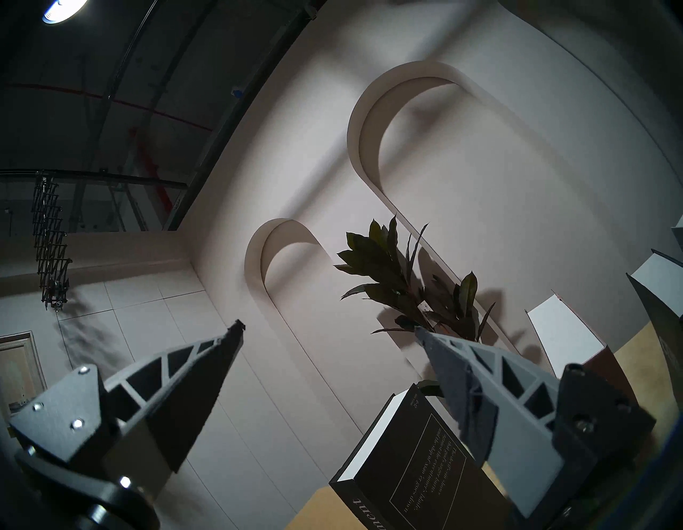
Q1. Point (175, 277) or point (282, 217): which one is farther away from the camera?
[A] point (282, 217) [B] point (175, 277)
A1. [B] point (175, 277)

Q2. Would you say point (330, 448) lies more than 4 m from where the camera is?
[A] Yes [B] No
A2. [B] No

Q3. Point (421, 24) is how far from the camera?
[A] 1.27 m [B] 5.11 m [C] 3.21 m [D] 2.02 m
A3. [A] 1.27 m

